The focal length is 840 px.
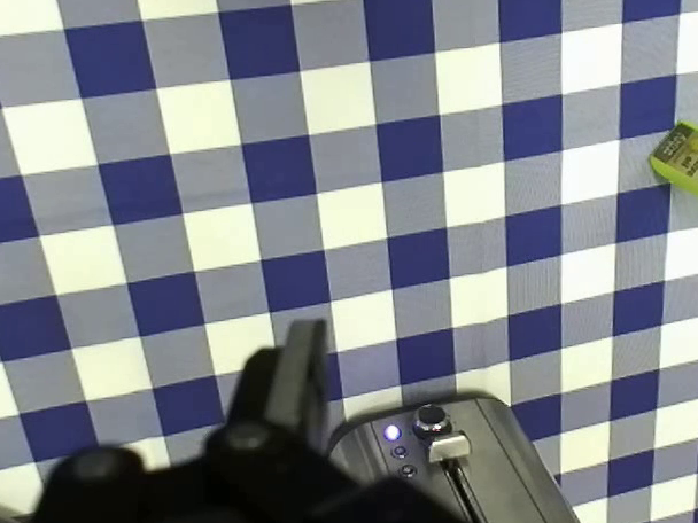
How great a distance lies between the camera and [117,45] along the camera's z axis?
19.56 inches

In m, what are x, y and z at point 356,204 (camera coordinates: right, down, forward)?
(0.005, -0.038, 0.566)

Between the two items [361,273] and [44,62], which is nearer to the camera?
[44,62]

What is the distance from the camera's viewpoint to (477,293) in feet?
2.003

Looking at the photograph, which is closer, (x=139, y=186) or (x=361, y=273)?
(x=139, y=186)

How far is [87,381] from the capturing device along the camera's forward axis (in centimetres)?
57.9

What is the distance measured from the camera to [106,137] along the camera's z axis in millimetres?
516

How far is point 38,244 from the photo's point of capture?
53.6 cm

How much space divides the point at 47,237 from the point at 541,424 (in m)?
0.394

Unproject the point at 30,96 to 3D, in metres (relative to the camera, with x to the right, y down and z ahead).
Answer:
(-0.184, -0.096, 0.500)

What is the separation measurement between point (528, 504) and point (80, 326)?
12.24 inches

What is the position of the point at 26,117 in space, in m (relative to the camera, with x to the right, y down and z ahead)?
(-0.187, -0.084, 0.503)

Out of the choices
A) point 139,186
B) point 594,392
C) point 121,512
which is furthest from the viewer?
point 594,392

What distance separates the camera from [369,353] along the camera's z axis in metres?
0.613

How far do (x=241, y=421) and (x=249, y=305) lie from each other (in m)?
0.464

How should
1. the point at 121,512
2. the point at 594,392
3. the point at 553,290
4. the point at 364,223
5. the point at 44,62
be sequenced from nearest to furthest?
the point at 121,512 < the point at 44,62 < the point at 364,223 < the point at 553,290 < the point at 594,392

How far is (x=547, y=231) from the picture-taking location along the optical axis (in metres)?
0.602

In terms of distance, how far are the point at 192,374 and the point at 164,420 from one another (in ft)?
0.136

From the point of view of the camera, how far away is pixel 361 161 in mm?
554

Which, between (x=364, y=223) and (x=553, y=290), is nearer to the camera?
(x=364, y=223)

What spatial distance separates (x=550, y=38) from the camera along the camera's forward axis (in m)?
0.545

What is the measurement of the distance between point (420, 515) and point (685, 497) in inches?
28.80
